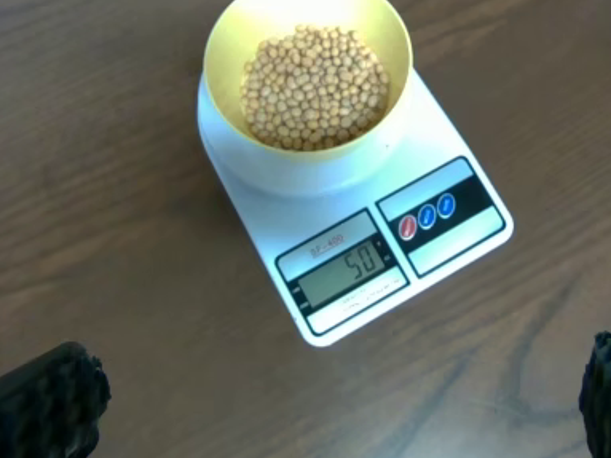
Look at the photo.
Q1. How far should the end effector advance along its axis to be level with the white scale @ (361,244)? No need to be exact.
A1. 21 cm

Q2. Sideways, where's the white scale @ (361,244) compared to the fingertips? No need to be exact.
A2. right by 1 cm

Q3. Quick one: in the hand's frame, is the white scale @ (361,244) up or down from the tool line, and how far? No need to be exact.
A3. down by 10 cm

